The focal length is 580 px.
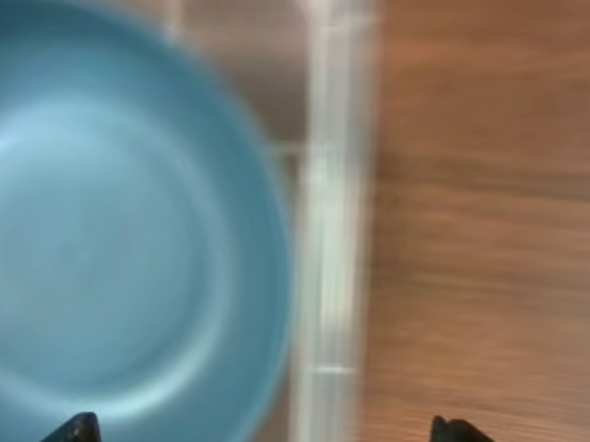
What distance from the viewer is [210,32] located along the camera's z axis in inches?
10.63

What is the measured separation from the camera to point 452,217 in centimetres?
26.4

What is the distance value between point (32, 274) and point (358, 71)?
174 millimetres

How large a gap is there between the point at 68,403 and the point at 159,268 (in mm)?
78

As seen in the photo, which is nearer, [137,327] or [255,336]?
[255,336]

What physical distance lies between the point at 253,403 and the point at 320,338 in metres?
0.072

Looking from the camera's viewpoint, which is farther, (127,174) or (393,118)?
(393,118)

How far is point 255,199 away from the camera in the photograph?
211 millimetres

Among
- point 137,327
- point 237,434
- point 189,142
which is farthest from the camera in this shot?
point 137,327

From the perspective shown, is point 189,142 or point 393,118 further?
point 393,118

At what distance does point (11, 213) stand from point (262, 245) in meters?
0.120

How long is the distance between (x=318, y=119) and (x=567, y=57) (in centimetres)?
11.3

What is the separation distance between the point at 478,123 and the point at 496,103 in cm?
1.2

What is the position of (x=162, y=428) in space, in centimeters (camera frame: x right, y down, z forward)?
(-5.6, 8.9, 24.2)

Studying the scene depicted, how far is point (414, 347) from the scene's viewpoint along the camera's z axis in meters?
0.267

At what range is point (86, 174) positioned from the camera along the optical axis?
0.808 ft

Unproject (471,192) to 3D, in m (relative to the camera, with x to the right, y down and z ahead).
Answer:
(0.080, -0.013, 0.263)

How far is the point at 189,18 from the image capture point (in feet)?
0.888

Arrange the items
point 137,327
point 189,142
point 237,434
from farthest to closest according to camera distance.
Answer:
point 137,327, point 189,142, point 237,434

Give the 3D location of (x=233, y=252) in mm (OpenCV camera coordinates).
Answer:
(-25, 13, 230)

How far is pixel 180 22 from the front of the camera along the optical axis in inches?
10.66

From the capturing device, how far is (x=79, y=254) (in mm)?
253

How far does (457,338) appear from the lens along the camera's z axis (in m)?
0.266
